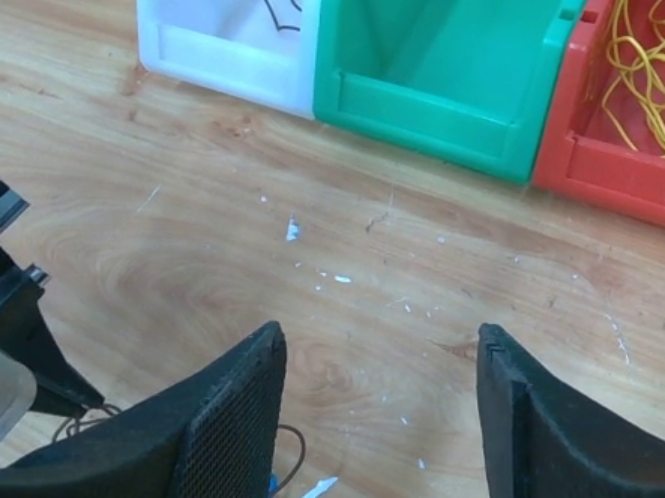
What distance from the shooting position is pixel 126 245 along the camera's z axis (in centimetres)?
38.0

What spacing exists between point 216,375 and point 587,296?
233 mm

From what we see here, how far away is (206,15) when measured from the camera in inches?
16.45

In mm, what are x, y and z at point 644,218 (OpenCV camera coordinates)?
(142, -14, 279)

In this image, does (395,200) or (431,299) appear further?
(395,200)

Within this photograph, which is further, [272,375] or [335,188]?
[335,188]

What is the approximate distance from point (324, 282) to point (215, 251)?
0.221ft

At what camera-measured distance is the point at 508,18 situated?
1.237 feet

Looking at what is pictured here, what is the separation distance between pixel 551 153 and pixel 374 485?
17.0 centimetres

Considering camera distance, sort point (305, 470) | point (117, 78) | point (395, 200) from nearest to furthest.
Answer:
1. point (305, 470)
2. point (395, 200)
3. point (117, 78)

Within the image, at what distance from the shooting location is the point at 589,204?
31.5 cm

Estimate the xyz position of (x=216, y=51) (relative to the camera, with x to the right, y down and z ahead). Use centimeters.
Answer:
(-6.2, -10.9, 36.6)

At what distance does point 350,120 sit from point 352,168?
3.5 cm

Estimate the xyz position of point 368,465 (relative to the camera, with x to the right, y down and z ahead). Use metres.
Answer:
(0.017, 0.098, 0.290)

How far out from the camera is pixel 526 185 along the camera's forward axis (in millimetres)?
330

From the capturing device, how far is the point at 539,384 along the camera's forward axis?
10.0 centimetres

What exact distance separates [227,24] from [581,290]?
0.283 metres

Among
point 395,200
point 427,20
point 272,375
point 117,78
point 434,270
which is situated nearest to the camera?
point 272,375

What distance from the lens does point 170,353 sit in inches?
13.49

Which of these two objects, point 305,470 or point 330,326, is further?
point 330,326

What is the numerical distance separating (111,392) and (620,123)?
0.293m

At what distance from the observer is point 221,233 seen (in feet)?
1.203

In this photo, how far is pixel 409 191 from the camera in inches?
13.64
